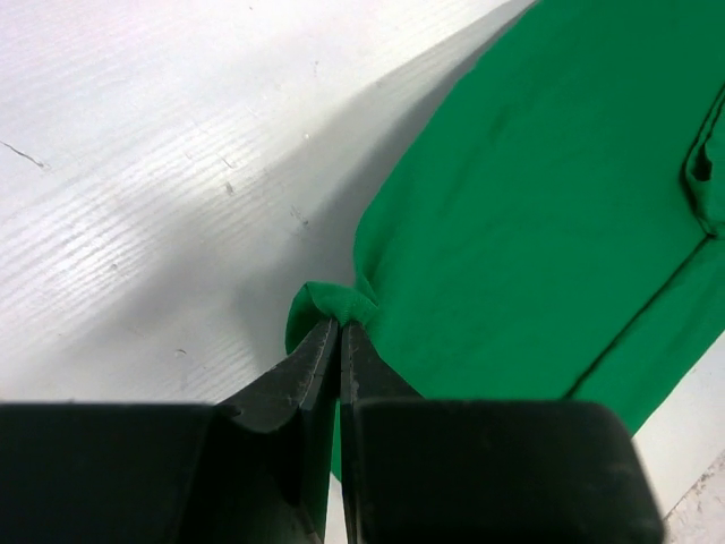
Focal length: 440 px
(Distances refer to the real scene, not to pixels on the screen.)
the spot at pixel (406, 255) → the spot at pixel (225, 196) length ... 11.0 cm.
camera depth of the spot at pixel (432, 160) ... 27.1 cm.
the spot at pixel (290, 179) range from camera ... 24.5 cm.
